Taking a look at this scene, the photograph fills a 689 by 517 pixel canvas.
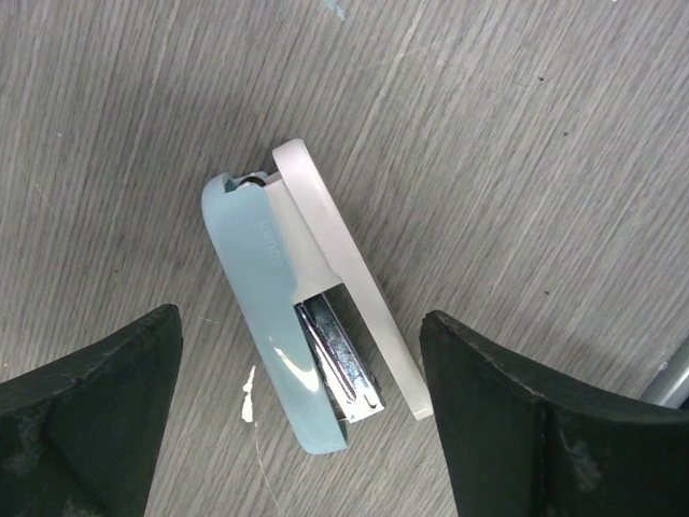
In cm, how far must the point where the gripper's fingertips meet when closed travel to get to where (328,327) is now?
0.9

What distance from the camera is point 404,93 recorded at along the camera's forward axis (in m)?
0.15

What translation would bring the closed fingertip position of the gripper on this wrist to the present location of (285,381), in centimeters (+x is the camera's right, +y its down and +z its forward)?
(-0.5, 2.0, 0.1)

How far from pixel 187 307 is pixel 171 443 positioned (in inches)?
2.48

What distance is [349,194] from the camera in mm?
163

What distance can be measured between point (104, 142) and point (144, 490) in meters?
0.11

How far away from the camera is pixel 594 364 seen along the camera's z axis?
195 millimetres

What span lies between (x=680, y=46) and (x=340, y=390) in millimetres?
158

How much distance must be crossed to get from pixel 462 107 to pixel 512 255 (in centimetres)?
5.7

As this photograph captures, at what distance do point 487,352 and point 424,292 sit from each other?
73 millimetres

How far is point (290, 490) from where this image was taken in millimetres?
201

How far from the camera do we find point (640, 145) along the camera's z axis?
0.552 ft

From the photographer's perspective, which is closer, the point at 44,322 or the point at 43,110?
the point at 43,110

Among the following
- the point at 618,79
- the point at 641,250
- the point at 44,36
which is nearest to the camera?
the point at 44,36

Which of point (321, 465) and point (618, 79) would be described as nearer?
point (618, 79)

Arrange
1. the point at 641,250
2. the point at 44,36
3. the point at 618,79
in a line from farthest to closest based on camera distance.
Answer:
1. the point at 641,250
2. the point at 618,79
3. the point at 44,36

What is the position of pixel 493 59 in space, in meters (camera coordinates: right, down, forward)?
(0.048, -0.064, 0.154)

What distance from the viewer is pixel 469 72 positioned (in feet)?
0.51

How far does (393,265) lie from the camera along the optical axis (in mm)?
172

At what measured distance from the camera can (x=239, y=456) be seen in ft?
0.63

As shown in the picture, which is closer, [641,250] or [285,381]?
[285,381]

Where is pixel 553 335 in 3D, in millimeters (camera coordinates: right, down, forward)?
(82, 30, 189)

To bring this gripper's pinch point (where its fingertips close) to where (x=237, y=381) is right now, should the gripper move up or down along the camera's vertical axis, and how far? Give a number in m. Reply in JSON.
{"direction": "down", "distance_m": 0.029}

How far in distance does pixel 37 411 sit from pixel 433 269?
5.33 inches

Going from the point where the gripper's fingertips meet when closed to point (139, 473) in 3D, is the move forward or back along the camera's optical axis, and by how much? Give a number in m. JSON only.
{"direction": "back", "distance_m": 0.041}

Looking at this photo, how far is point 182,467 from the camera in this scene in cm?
19.2

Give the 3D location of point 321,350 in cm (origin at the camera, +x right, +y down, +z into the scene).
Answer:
(-0.8, 3.0, 15.0)
